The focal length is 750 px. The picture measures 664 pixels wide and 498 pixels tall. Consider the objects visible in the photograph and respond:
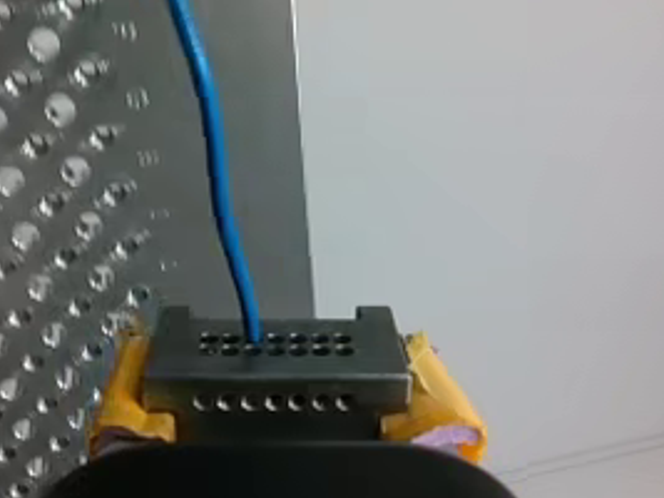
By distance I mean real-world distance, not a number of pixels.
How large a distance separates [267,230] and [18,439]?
124 millimetres

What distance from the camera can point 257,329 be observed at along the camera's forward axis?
0.392 ft

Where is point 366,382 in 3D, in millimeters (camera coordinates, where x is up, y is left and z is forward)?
(-20, -5, 112)

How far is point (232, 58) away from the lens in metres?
0.22

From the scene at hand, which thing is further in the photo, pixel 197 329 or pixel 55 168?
pixel 55 168

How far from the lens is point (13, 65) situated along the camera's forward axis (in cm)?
20.7

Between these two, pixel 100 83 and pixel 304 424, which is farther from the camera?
pixel 100 83

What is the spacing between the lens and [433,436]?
11.2 cm

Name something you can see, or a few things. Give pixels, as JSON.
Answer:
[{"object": "cable", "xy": [212, 150]}]

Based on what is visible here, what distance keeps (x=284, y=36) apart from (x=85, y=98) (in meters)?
0.06

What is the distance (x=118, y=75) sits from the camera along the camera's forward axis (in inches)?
8.50

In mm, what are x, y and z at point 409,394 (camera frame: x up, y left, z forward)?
(-22, -12, 114)

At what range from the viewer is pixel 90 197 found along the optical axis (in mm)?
232

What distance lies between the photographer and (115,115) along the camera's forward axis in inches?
8.72

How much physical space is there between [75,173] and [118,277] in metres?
0.04

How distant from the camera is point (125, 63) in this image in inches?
8.47

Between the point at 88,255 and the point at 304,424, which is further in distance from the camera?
the point at 88,255

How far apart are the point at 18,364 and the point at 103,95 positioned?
0.10 meters
